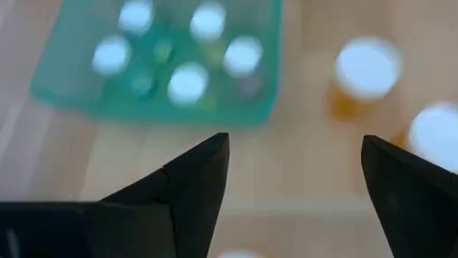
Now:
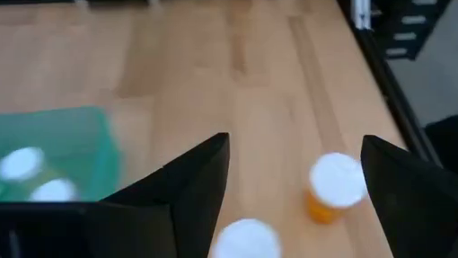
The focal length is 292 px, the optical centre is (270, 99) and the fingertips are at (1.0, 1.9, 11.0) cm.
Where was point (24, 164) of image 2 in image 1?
[211, 26]
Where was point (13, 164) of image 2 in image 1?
[201, 25]
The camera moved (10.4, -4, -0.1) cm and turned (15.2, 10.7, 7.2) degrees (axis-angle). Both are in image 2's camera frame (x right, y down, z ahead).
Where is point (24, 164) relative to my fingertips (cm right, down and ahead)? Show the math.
Match in image 1: (211, 26)
Lens distortion: small
Corrected for the turn = (211, 26) rotated by (-15.2, -10.7, -7.2) degrees = (149, 115)
Parallax in x = 149 - 24 = 125 px
Pixels from centre = 149 - 270 = -121 px
Depth = (focal length * move right - pixels from centre * move ahead) / parallax = (292 * 10.4 - (-121) * (-0.1)) / 125 = (3036.8 - 12.1) / 125 = 3024.7 / 125 = 24.2 cm
Right of the camera ≈ -20.7 cm
Down from the camera ≈ 5.5 cm
Offset = (right, down, depth) - fingertips = (-20.7, 5.5, 24.2) - (1.0, 1.9, 11.0) = (-21.7, 3.6, 13.2) cm
Would closing now pinch that exact spot? no
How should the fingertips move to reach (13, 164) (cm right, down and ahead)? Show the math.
Match in image 1: (201, 25)
Lens distortion: small
Corrected for the turn = (201, 25) rotated by (-15.2, -10.7, -7.2) degrees = (138, 115)
Parallax in x = 138 - 13 = 125 px
Pixels from centre = 138 - 270 = -132 px
Depth = (focal length * move right - pixels from centre * move ahead) / parallax = (292 * 10.4 - (-132) * (-0.1)) / 125 = (3036.8 - 13.2) / 125 = 3023.6 / 125 = 24.2 cm
Right of the camera ≈ -21.6 cm
Down from the camera ≈ 5.5 cm
Offset = (right, down, depth) - fingertips = (-21.6, 5.5, 24.2) - (1.0, 1.9, 11.0) = (-22.6, 3.6, 13.2) cm
Would closing now pinch that exact spot? no
